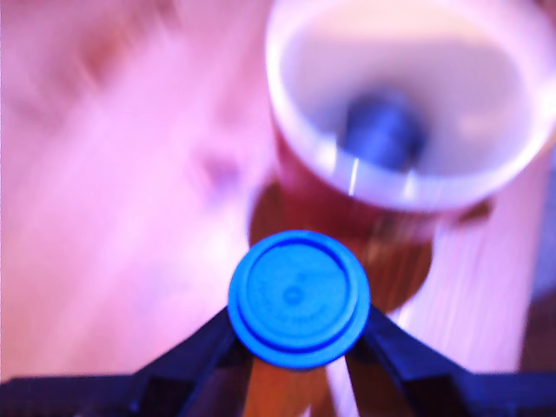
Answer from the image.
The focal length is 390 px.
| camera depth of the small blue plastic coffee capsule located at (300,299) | 3.5 in |
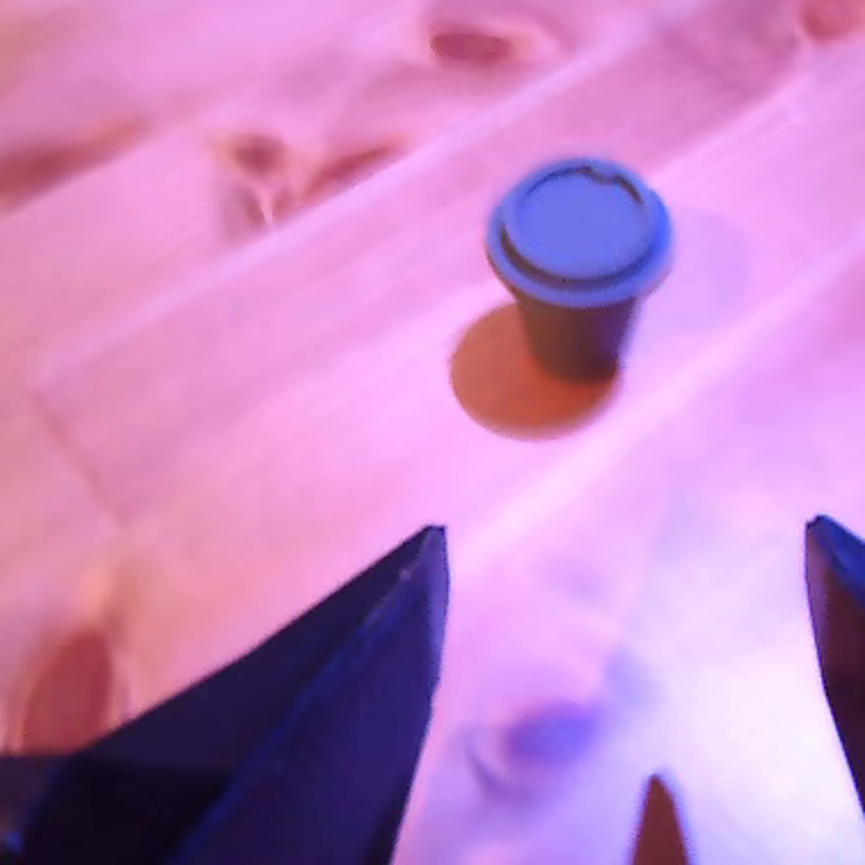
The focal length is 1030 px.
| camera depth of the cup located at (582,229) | 7.7 in |
